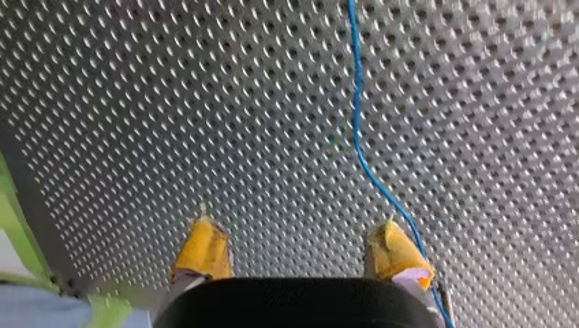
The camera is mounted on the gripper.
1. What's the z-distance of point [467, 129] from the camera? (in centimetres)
About 37.6 centimetres from the camera.
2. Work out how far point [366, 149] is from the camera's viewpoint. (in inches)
Roughly 16.0 inches from the viewpoint.
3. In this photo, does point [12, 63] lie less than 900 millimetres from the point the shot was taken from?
yes
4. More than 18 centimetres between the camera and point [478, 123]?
yes
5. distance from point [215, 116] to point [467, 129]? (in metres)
My estimate is 0.240 metres.
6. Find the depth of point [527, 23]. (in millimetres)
Approximately 314 millimetres.
